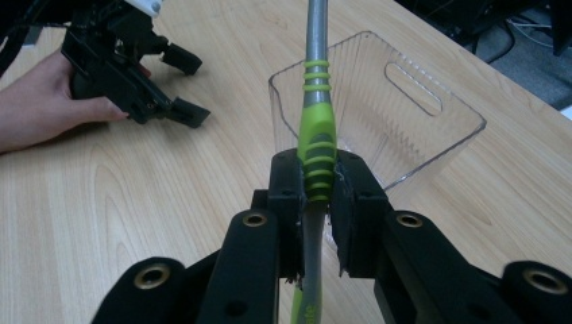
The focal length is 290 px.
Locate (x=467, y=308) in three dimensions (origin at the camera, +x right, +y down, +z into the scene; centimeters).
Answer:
(3.0, 2.5, 4.9)

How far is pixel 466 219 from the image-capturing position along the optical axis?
10.23 inches

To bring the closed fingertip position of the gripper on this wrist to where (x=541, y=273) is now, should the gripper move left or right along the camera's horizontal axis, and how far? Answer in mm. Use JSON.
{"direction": "right", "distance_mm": 41}

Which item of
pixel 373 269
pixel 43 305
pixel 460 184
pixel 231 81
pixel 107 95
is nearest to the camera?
pixel 373 269

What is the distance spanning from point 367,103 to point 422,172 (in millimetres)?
101

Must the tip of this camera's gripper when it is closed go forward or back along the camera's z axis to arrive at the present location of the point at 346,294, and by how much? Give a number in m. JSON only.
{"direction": "forward", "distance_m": 0.109}

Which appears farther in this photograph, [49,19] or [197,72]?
[197,72]

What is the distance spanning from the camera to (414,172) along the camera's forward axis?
0.157 meters

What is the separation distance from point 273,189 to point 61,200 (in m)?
0.271

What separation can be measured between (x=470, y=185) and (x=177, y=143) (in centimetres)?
29.3

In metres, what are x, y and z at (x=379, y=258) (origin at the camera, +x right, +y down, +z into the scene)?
(0.025, 0.026, 0.078)

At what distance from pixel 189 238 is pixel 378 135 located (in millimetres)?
184

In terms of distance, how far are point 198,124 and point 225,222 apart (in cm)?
11.2

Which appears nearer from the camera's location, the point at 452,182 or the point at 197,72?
the point at 452,182

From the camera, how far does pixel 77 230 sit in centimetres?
24.7

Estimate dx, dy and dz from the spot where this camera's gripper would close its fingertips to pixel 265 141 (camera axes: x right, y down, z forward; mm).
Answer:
(-30, -28, 196)

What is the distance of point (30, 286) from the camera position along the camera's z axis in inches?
8.69

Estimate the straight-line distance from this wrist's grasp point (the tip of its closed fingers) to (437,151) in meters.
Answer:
0.139

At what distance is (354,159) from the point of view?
9.6cm

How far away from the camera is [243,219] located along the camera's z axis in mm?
73

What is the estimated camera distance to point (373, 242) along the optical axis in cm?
7.8

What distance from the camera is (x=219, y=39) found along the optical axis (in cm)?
41.0

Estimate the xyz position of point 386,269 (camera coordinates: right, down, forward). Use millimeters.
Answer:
(26, 28, 75)

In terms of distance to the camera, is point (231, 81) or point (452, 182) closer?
point (452, 182)

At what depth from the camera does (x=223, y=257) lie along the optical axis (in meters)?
0.060

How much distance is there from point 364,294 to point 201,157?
0.632 feet

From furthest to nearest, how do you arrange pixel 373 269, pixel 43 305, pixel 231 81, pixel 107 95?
pixel 231 81
pixel 107 95
pixel 43 305
pixel 373 269
